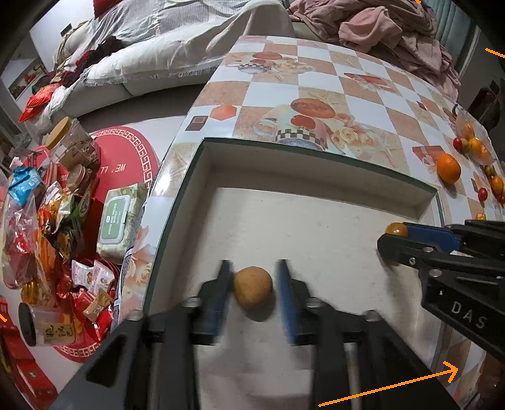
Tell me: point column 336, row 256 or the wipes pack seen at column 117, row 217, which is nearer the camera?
point column 336, row 256
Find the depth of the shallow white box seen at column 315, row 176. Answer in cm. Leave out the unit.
15.1
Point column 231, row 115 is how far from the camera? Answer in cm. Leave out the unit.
19.6
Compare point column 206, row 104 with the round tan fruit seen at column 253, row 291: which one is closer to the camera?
round tan fruit seen at column 253, row 291
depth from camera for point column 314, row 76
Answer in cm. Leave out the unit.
23.0
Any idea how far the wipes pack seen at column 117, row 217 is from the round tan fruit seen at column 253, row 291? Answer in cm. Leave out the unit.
32.6
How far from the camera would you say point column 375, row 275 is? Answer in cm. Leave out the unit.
12.4
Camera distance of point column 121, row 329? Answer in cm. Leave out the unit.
5.1
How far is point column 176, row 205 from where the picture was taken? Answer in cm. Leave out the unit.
11.8
